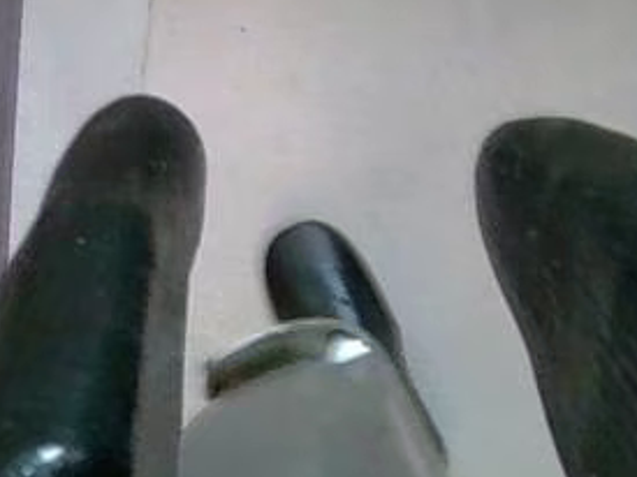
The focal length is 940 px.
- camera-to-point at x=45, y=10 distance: 0.64 metres
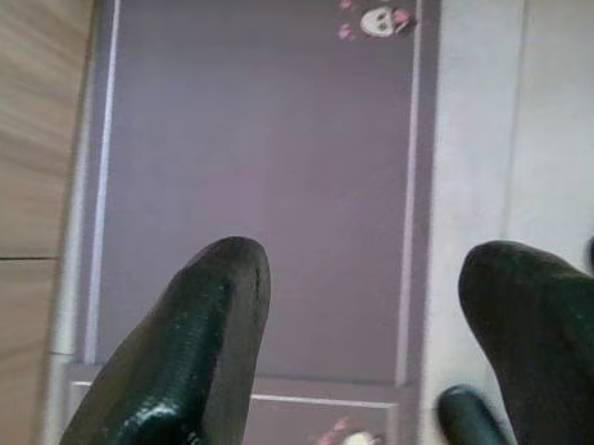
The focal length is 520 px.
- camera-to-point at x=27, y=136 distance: 0.57 metres
